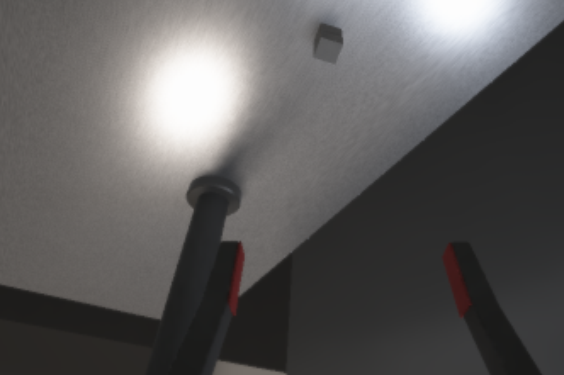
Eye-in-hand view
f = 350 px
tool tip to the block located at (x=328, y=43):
0.28 m
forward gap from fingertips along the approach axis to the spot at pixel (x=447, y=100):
0.31 m
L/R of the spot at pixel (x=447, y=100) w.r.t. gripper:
right
